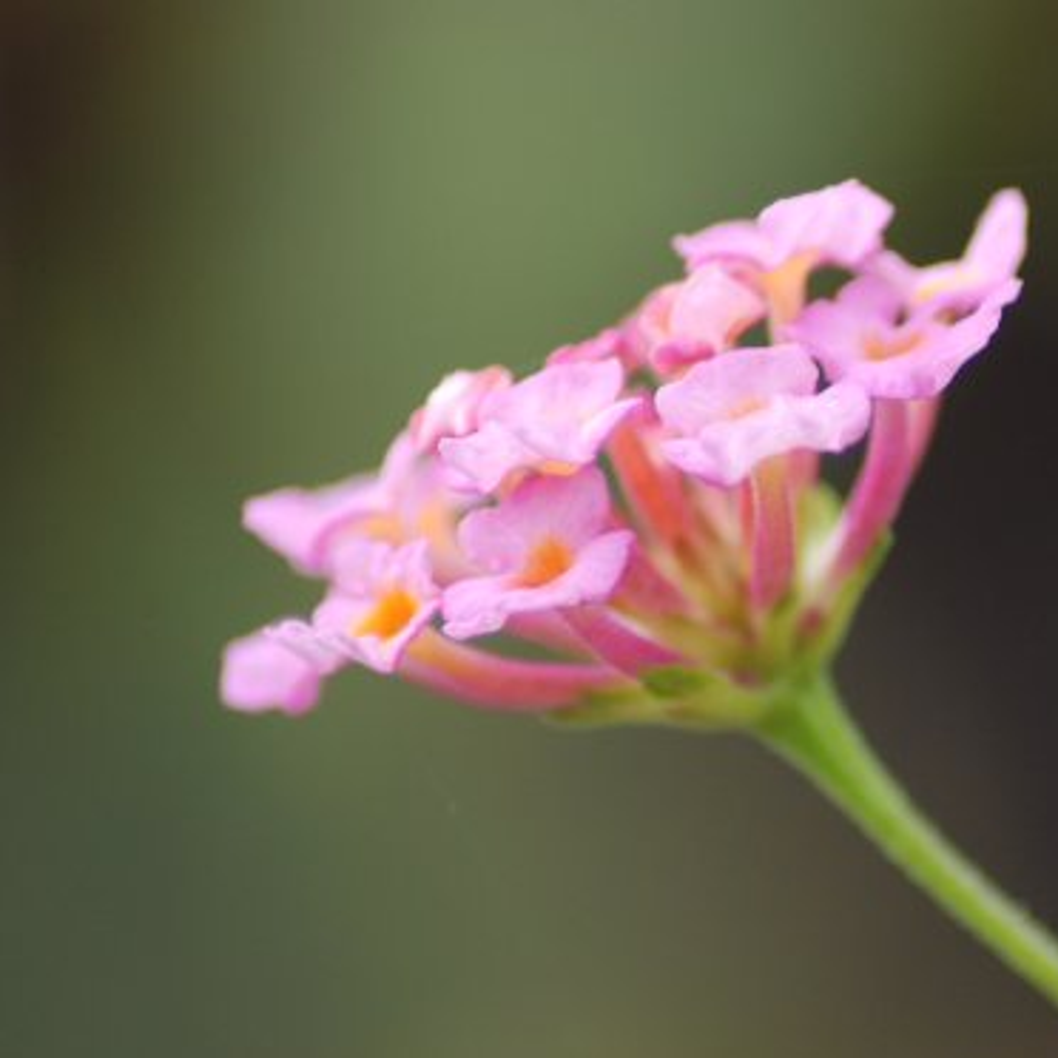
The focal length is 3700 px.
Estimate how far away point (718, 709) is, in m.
0.153
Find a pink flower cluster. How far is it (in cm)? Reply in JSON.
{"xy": [644, 479], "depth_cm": 15.0}
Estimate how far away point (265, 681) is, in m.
0.157
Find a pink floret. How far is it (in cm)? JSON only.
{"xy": [894, 339], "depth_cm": 14.2}
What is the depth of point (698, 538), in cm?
15.2
